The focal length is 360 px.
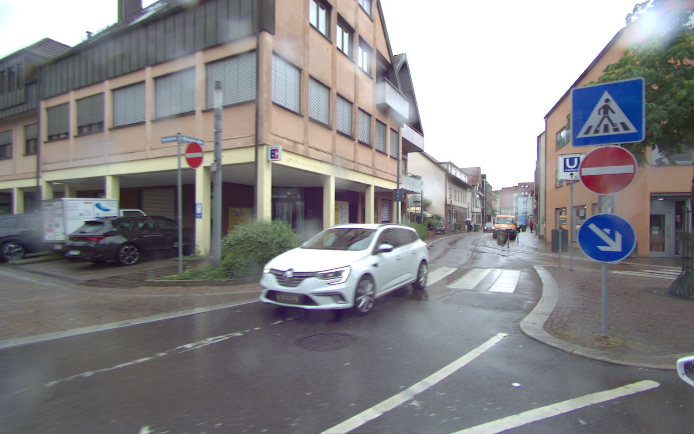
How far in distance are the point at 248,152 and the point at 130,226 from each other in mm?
4301

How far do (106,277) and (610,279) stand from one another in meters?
12.7

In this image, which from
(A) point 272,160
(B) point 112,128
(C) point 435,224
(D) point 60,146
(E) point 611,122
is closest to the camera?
(E) point 611,122

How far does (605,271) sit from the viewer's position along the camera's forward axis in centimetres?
1053

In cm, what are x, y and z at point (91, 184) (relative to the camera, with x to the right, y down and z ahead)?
(-1465, -191, 2023)

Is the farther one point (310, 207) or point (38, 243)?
point (310, 207)

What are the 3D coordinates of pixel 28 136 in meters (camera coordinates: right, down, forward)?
(-18.35, -4.58, 20.30)

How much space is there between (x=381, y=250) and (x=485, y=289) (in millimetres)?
2904

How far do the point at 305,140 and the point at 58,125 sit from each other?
41.6ft

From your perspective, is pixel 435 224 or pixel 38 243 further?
pixel 435 224

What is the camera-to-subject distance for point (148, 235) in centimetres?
1141

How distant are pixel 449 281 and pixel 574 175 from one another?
4.55 meters

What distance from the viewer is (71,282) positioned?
326 inches

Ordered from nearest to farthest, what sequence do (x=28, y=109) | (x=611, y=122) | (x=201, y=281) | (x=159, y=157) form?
(x=611, y=122) → (x=201, y=281) → (x=159, y=157) → (x=28, y=109)

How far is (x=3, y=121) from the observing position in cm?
2153

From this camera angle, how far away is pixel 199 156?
812cm

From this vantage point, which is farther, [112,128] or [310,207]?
[310,207]

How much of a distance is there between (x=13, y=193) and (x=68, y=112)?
30.8 feet

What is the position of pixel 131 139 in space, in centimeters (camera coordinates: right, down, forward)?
(-849, -299, 1382)

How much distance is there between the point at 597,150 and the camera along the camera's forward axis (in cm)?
447

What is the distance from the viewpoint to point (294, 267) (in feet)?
19.1

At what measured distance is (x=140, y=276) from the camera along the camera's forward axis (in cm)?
897

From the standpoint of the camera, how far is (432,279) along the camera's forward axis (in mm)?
9158
